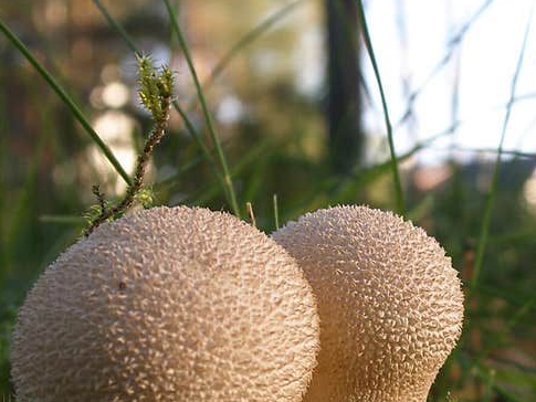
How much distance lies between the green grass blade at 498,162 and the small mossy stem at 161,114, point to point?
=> 3.2 in.
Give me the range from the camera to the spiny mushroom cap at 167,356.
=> 5.6 in.
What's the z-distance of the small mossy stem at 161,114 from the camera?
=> 6.2 in.
